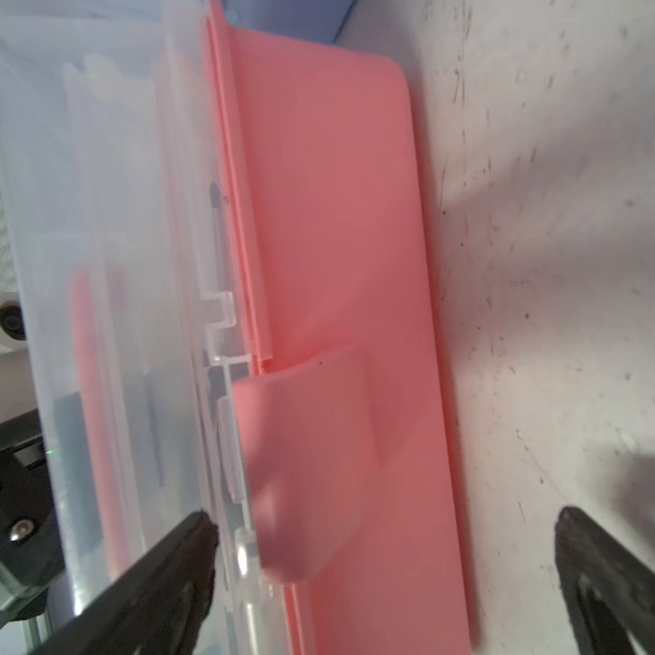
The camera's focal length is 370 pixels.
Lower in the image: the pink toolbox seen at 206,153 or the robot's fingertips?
the robot's fingertips
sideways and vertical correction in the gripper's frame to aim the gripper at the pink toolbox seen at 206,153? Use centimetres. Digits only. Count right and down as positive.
(-4.9, -8.1)
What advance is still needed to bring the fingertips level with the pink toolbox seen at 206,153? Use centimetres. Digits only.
4.7
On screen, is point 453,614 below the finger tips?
yes
